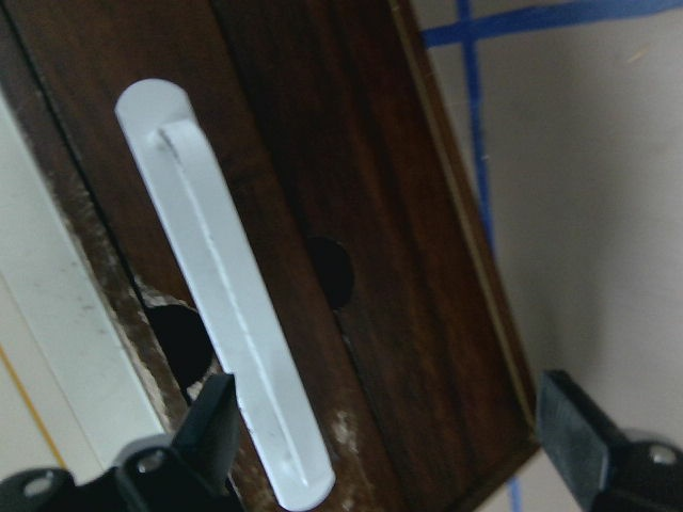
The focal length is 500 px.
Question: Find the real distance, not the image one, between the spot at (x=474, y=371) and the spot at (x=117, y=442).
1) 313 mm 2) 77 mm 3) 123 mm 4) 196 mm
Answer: 4

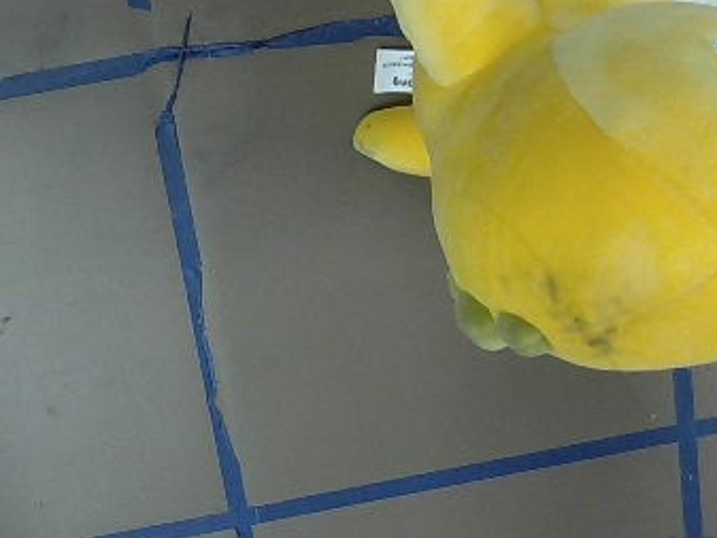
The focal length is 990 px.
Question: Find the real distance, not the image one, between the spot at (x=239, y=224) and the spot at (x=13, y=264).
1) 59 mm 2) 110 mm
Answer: 2

